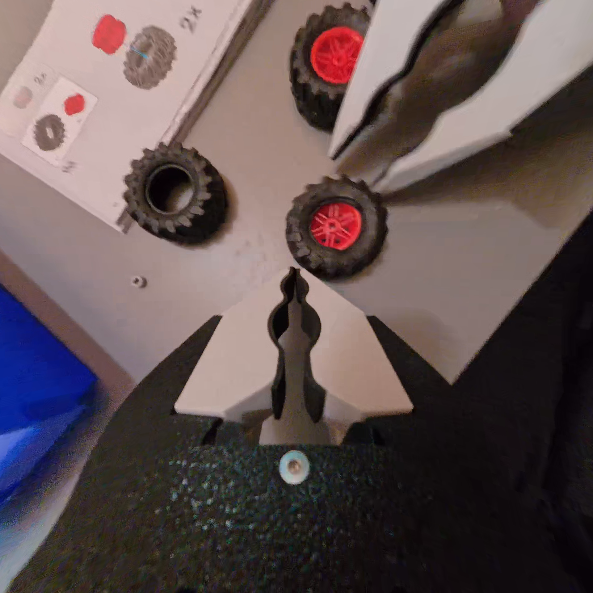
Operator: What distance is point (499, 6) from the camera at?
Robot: roughly 15.2 centimeters
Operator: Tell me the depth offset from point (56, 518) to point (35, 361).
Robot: roughly -2.4 centimeters
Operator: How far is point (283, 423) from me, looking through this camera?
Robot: roughly 15.9 centimeters
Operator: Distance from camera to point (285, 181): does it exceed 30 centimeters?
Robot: nope
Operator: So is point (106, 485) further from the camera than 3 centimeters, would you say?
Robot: yep
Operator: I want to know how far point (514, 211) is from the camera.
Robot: roughly 15.0 centimeters
